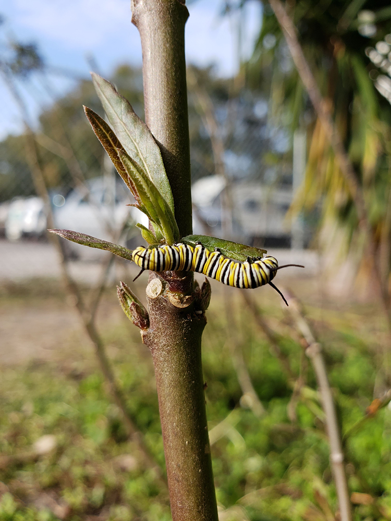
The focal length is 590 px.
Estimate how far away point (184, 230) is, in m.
0.168
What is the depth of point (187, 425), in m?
0.163
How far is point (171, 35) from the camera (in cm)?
16.7
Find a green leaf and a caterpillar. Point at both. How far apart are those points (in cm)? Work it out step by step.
Green leaf: pixel (134, 136), depth ~ 16.6 cm
Caterpillar: pixel (210, 265), depth ~ 17.5 cm
Offset across the image ~ 4.2 cm
Depth offset = 17.5 - 16.6 = 0.9 cm
Total distance = sqrt(offset across the image**2 + depth offset**2) = sqrt(4.2**2 + 0.9**2) = 4.3 cm
